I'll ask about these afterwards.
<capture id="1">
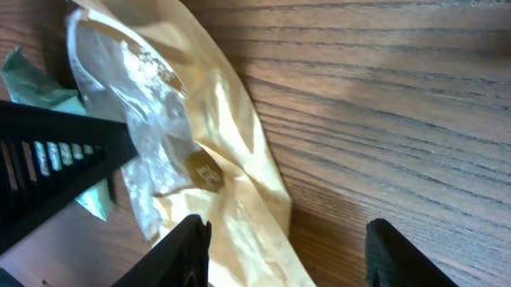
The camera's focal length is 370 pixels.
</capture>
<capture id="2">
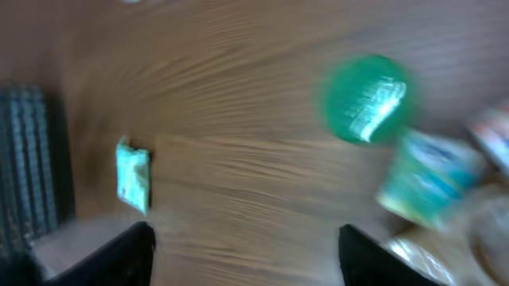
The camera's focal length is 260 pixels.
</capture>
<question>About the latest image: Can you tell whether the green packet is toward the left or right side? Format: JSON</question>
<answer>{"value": "right"}</answer>
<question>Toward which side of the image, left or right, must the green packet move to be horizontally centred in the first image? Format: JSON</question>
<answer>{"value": "right"}</answer>
